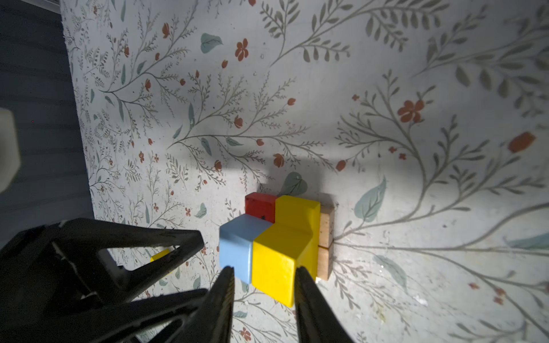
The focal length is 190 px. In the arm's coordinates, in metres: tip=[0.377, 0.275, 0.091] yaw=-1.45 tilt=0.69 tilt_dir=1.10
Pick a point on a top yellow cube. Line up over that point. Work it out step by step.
Top yellow cube: pixel (276, 264)
Going straight down, the gripper lands at: (281, 258)
Error right in the picture ≈ -0.004 m
Error up in the picture ≈ -0.005 m
Picture right, in the arm's axes = (cos(yaw), sin(yaw)) = (cos(-1.45), sin(-1.45)) = (0.121, -0.993)
Picture up, in the arm's axes = (-sin(yaw), cos(yaw)) = (0.993, 0.121)
Move = error right × picture right + error up × picture up = -0.004 × (0.121, -0.993) + (-0.005) × (0.993, 0.121) = (-0.005, 0.003) m
Goal = tip + move = (0.377, 0.275) + (-0.005, 0.003) = (0.372, 0.278) m
Distance to move = √((-0.005)² + 0.003²) = 0.006 m
Lined up before the move (within 0.02 m)? 0.006 < 0.02, so yes
